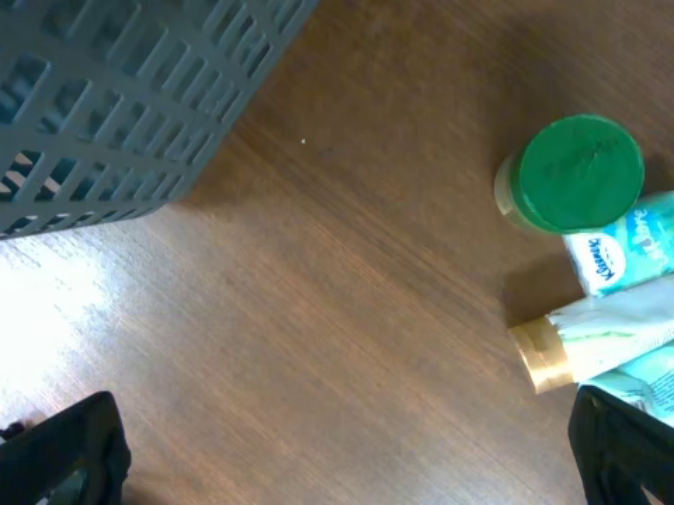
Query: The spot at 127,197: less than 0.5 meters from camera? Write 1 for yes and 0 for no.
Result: 1
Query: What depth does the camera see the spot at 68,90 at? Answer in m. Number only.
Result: 0.182
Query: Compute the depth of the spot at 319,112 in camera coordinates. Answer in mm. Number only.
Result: 358
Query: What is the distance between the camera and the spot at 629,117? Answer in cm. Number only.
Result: 31.9
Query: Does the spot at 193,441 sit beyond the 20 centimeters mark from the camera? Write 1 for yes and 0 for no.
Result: 1
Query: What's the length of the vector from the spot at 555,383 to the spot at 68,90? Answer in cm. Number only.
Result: 31.3
